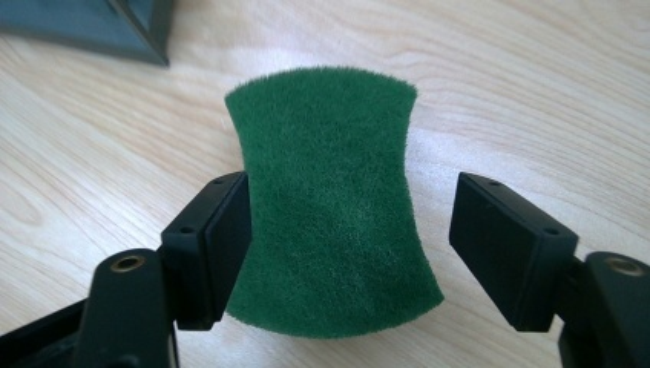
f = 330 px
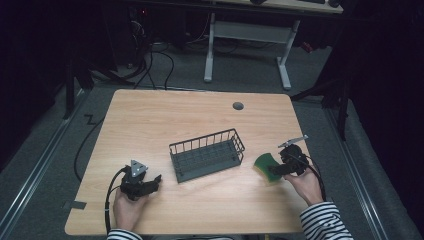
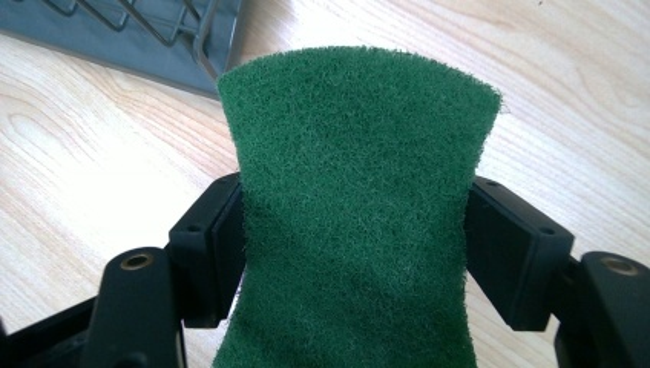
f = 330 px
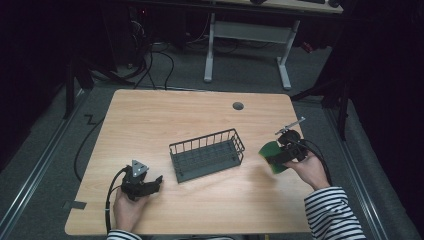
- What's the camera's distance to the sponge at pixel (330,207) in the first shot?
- ~12.6 cm
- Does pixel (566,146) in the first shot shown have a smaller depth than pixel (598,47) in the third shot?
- yes
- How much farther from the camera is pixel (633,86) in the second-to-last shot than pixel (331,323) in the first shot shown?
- 7.3 cm
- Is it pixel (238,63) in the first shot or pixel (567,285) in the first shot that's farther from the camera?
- pixel (238,63) in the first shot
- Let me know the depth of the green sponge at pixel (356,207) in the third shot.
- ~8.0 cm
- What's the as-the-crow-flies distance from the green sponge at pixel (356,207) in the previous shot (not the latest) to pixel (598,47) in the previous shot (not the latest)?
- ~21.7 cm
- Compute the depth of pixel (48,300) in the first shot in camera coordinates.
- ~14.2 cm
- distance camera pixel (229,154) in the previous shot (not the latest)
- ~19.9 cm
